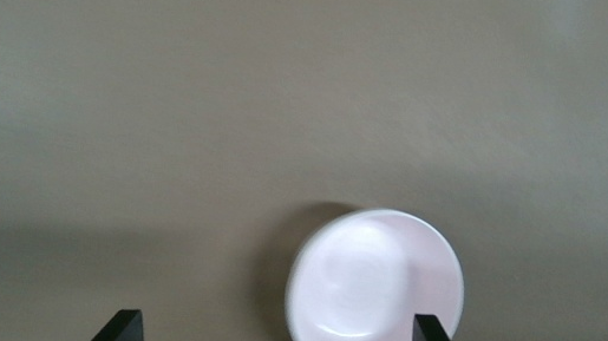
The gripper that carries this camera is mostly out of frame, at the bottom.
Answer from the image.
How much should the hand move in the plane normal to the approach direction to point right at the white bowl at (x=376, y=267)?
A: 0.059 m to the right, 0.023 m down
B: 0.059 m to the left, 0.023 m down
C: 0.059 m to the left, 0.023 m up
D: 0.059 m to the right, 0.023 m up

A: 0.059 m to the right, 0.023 m down

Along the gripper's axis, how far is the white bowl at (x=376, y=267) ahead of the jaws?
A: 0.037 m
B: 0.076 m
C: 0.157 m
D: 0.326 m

C: 0.157 m

